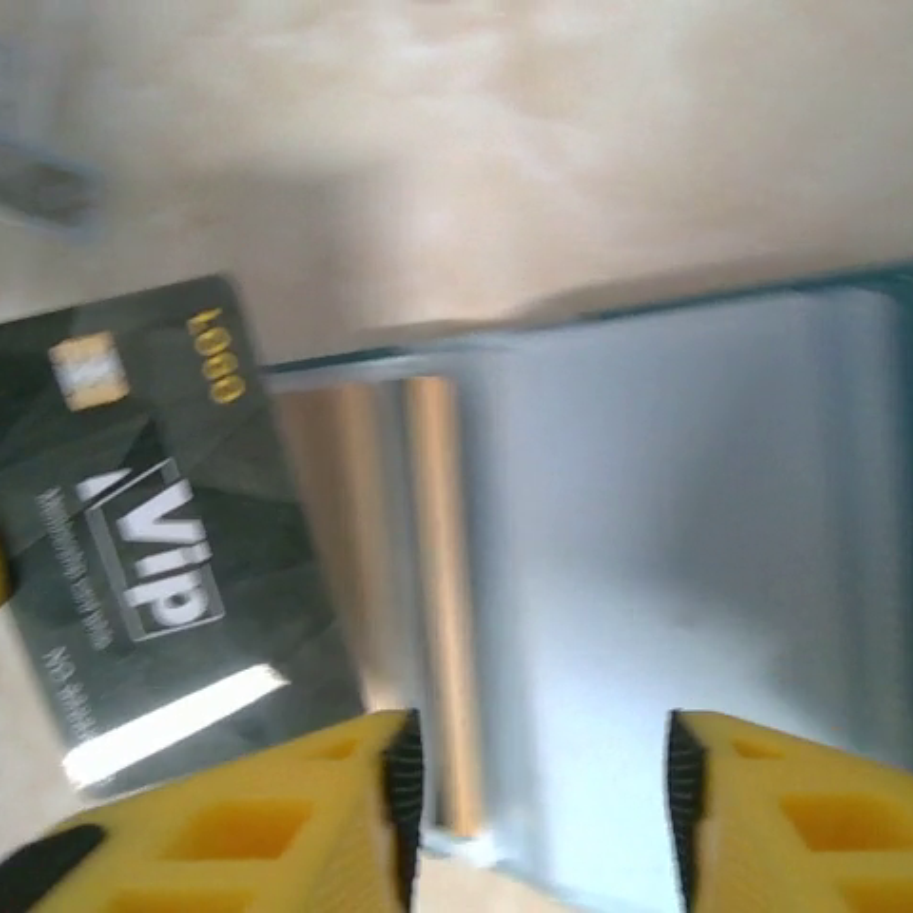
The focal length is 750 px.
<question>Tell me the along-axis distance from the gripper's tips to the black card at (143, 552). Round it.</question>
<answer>About 0.04 m, forward only.</answer>
